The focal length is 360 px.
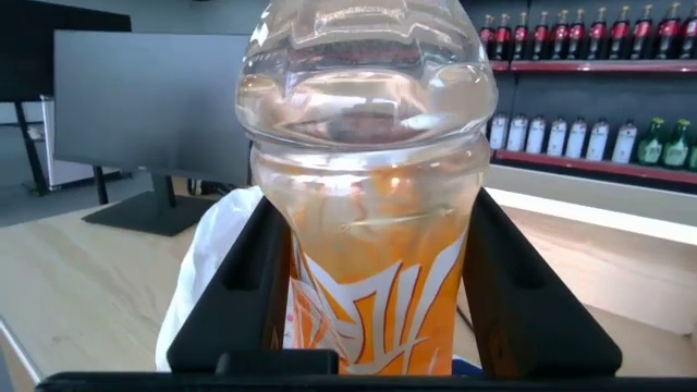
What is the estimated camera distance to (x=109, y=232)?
72.1 cm

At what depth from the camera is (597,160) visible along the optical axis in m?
1.670

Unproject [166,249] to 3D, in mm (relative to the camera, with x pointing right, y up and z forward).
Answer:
(-323, -98, 641)

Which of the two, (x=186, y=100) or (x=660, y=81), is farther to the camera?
(x=660, y=81)

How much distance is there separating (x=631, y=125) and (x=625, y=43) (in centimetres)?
36.2

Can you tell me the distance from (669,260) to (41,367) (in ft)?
2.399

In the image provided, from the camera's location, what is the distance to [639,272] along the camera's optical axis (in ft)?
1.497

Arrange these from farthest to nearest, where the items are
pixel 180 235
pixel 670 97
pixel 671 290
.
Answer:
pixel 670 97 → pixel 180 235 → pixel 671 290

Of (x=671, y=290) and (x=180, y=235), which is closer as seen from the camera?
(x=671, y=290)

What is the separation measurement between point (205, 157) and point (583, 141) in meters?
1.734

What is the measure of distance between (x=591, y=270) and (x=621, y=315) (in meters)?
0.067

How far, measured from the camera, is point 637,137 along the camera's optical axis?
1643mm

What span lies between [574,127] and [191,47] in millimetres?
1714

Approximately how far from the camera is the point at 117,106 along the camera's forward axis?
814mm

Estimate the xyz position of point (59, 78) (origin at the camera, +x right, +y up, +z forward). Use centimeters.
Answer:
(-66.4, 27.1, 82.6)

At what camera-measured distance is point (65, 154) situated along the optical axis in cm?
87.4

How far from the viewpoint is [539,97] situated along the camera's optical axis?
6.205ft

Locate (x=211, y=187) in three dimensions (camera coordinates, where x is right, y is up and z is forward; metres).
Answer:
(-0.349, 0.020, 0.934)

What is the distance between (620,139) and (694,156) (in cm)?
25.8

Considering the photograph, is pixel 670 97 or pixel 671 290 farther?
pixel 670 97

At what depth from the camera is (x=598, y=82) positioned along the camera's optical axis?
1.728 m

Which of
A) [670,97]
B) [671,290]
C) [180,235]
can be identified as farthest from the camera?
[670,97]

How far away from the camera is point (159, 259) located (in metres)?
0.607
